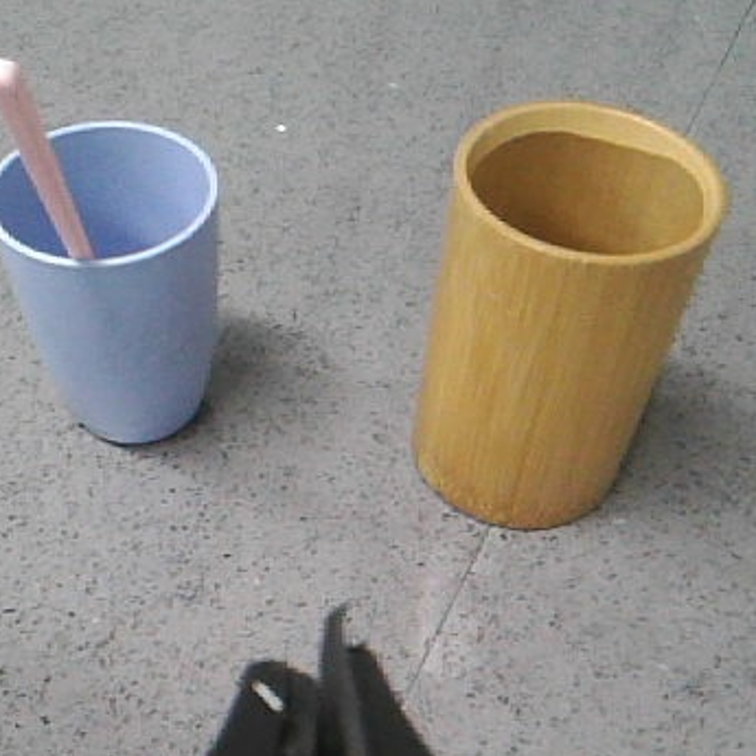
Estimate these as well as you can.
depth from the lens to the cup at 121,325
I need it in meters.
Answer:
0.362 m.
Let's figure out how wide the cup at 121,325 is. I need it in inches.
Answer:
2.8 in.
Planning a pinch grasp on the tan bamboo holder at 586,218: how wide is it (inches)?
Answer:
3.0 in.
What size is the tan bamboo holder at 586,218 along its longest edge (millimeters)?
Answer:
148 mm.
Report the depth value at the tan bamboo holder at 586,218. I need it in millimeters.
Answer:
379 mm.
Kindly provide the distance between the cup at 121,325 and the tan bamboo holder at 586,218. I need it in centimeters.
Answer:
16.6 cm.
